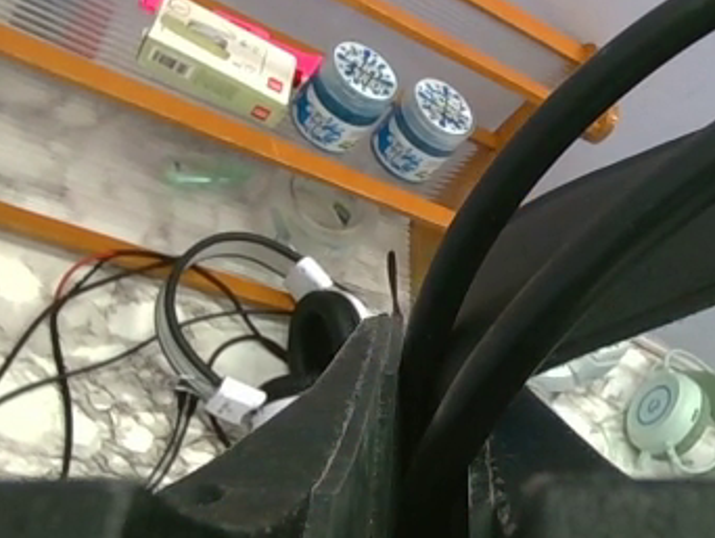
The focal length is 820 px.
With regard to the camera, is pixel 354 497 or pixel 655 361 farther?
pixel 655 361

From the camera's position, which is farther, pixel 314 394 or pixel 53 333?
pixel 53 333

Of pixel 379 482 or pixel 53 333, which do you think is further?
pixel 53 333

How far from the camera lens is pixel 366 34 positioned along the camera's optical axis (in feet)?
2.465

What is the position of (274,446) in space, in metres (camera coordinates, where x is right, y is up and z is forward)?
(-0.008, -0.019, 0.089)

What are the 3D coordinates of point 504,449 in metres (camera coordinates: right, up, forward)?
(0.016, -0.019, 0.087)

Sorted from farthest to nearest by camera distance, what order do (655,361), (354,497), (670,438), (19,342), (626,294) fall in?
(655,361)
(670,438)
(19,342)
(626,294)
(354,497)

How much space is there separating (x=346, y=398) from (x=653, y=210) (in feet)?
0.142

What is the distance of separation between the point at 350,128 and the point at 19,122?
0.292 metres

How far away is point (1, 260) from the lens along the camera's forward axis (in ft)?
2.215

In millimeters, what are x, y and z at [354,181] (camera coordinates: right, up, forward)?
(-1, 73, 685)

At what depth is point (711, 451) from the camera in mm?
906

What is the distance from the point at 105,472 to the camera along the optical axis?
0.634 meters

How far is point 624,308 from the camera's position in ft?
0.347

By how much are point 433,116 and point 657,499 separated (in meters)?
0.658

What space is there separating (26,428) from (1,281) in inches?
4.65

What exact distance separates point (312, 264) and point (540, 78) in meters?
0.269

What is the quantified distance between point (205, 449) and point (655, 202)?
0.631 meters

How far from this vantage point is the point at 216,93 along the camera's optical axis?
0.640 m

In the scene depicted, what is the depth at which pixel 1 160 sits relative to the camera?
0.715 meters

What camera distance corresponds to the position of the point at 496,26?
69.8 centimetres

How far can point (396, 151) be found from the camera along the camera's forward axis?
69.8cm

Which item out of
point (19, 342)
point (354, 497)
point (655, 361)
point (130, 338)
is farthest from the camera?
point (655, 361)
